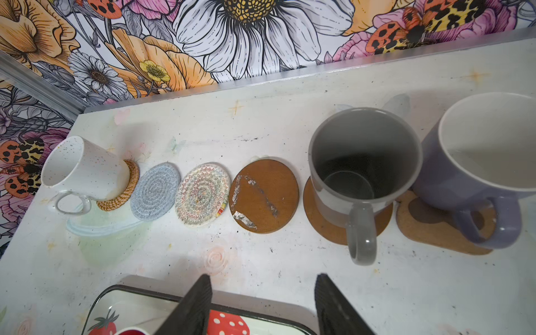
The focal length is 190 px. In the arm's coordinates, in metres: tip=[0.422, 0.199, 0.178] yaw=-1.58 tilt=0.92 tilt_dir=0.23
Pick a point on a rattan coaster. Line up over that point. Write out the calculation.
Rattan coaster: pixel (127, 188)
Spot straight below the gripper: (299, 273)
Gap right in the picture ≈ -0.327 m
Gap up in the picture ≈ 0.142 m
Picture right, in the arm's axes = (cos(yaw), sin(yaw)) = (cos(-1.58), sin(-1.58)) = (-0.009, -1.000)
Picture up, in the arm's axes = (-sin(yaw), cos(yaw)) = (1.000, -0.009)
Move = gap right × picture right + gap up × picture up = -0.327 × (-0.009, -1.000) + 0.142 × (1.000, -0.009) = (0.145, 0.326) m
Goal = tip + move = (0.422, 0.199) + (0.145, 0.326) = (0.567, 0.525) m
Distance to move = √(0.145² + 0.326²) = 0.357 m
Lined up to begin with (within 0.02 m)? 0.357 ≥ 0.02, so no
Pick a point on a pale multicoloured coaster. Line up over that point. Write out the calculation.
Pale multicoloured coaster: pixel (203, 194)
Spot straight below the gripper: (299, 273)
Gap right in the picture ≈ -0.152 m
Gap up in the picture ≈ 0.114 m
Picture right, in the arm's axes = (cos(yaw), sin(yaw)) = (cos(-1.58), sin(-1.58)) = (-0.009, -1.000)
Picture up, in the arm's axes = (-sin(yaw), cos(yaw)) = (1.000, -0.009)
Move = gap right × picture right + gap up × picture up = -0.152 × (-0.009, -1.000) + 0.114 × (1.000, -0.009) = (0.115, 0.151) m
Goal = tip + move = (0.422, 0.199) + (0.115, 0.151) = (0.537, 0.350) m
Distance to move = √(0.115² + 0.151²) = 0.190 m
Lined up to begin with (within 0.02 m)? 0.190 ≥ 0.02, so no
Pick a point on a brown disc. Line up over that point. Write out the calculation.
Brown disc: pixel (264, 195)
Spot straight below the gripper: (299, 273)
Gap right in the picture ≈ -0.043 m
Gap up in the picture ≈ 0.099 m
Picture right, in the arm's axes = (cos(yaw), sin(yaw)) = (cos(-1.58), sin(-1.58)) = (-0.009, -1.000)
Picture up, in the arm's axes = (-sin(yaw), cos(yaw)) = (1.000, -0.009)
Move = gap right × picture right + gap up × picture up = -0.043 × (-0.009, -1.000) + 0.099 × (1.000, -0.009) = (0.099, 0.042) m
Goal = tip + move = (0.422, 0.199) + (0.099, 0.042) = (0.521, 0.241) m
Distance to move = √(0.099² + 0.042²) = 0.108 m
Lined up to begin with (within 0.02 m)? 0.108 ≥ 0.02, so no
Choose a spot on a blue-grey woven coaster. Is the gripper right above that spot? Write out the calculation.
Blue-grey woven coaster: pixel (155, 191)
Spot straight below the gripper: (299, 273)
Gap right in the picture ≈ -0.257 m
Gap up in the picture ≈ 0.130 m
Picture right, in the arm's axes = (cos(yaw), sin(yaw)) = (cos(-1.58), sin(-1.58)) = (-0.009, -1.000)
Picture up, in the arm's axes = (-sin(yaw), cos(yaw)) = (1.000, -0.009)
Move = gap right × picture right + gap up × picture up = -0.257 × (-0.009, -1.000) + 0.130 × (1.000, -0.009) = (0.132, 0.256) m
Goal = tip + move = (0.422, 0.199) + (0.132, 0.256) = (0.554, 0.455) m
Distance to move = √(0.132² + 0.256²) = 0.288 m
Lined up (within 0.02 m)? 0.288 ≥ 0.02, so no
